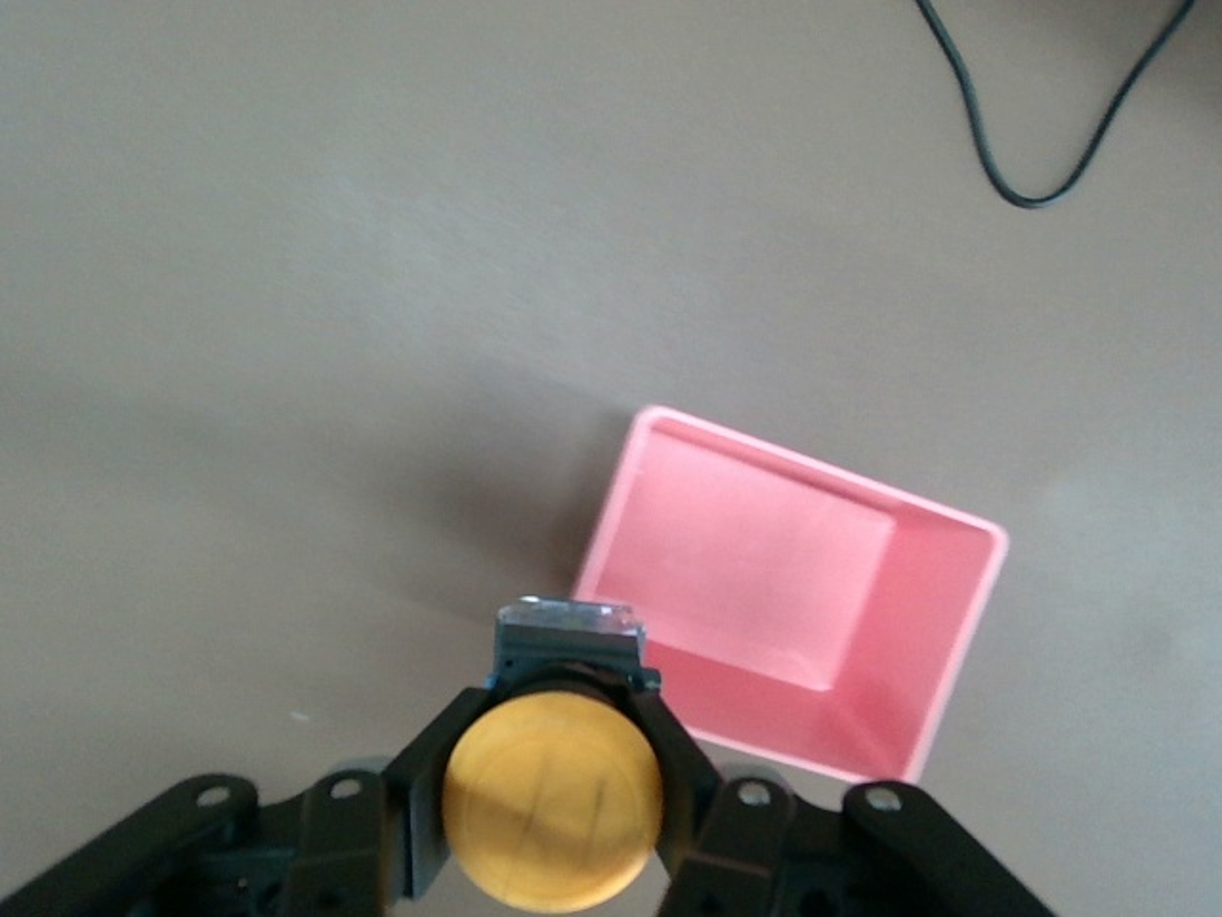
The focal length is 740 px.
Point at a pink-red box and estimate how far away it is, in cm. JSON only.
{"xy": [808, 597], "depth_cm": 33.7}
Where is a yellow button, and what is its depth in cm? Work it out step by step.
Pixel: (554, 782)
Edge pixels: (443, 802), (661, 802)
Size in the image = 661 − 443 = 218 px
Real size ≈ 3.7 cm
Depth = focal length × real size ÷ size in the image = 740 × 3.7 ÷ 218 = 12.6 cm
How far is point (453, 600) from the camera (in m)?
0.325
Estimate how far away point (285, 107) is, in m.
0.297
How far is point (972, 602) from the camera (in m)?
0.273
